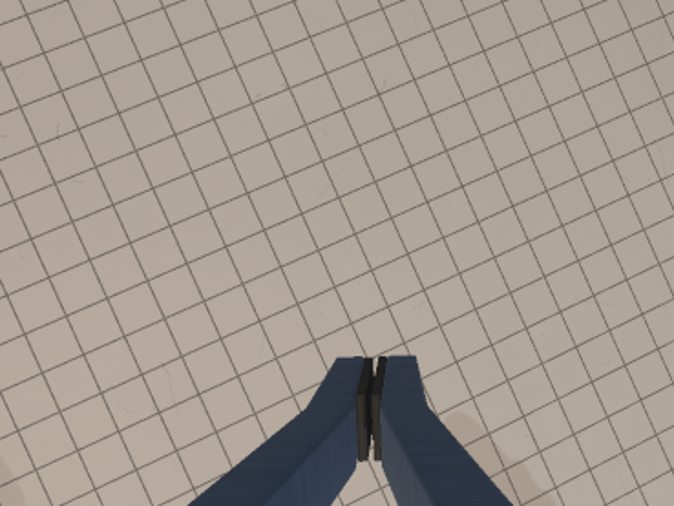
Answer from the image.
depth of the spot at pixel [335, 187]	0.230 meters
the spot at pixel [501, 369] observed depth	0.229 meters
measured depth of the spot at pixel [223, 311]	0.229 meters
the spot at pixel [501, 369]–the spot at pixel [656, 311] distance	0.055 meters
the spot at pixel [667, 305] z-depth	0.229 meters
the spot at pixel [42, 231] to the spot at pixel [335, 187] straight line	0.086 meters
